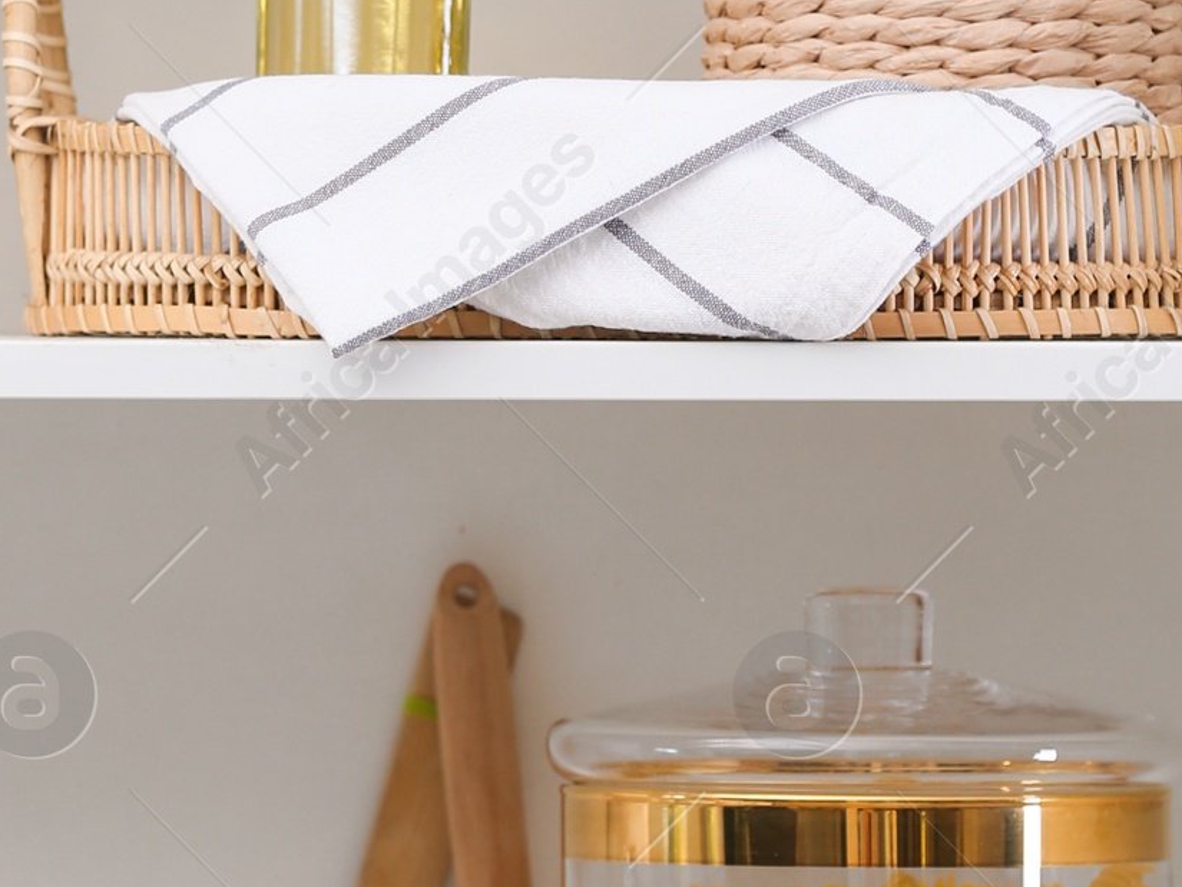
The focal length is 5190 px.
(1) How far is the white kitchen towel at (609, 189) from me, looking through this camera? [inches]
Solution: 60.6 inches
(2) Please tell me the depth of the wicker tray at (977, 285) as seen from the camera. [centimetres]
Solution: 157.9 centimetres
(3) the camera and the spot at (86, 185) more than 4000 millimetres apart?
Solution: no
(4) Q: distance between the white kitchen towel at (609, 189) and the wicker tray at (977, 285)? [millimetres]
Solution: 123 millimetres
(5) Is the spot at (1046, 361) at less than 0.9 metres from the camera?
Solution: no
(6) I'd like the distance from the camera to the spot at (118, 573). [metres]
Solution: 1.783 metres
